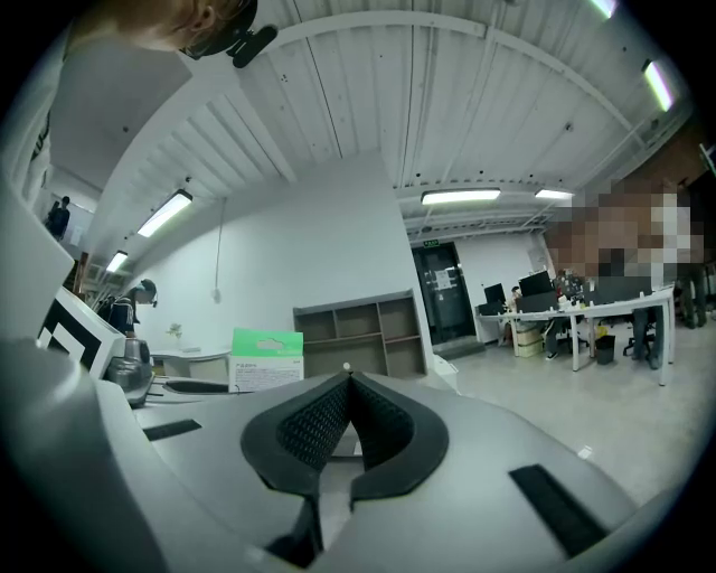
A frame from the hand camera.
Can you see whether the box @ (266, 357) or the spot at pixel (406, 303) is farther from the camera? spot at pixel (406, 303)
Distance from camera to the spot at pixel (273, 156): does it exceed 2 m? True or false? False.
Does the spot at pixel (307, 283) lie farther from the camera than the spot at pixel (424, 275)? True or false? False.
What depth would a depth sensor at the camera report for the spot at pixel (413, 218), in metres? 2.69
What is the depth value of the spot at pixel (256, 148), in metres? 1.22
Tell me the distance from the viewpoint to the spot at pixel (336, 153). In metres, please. 1.49
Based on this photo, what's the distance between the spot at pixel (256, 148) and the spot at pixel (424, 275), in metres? 3.70
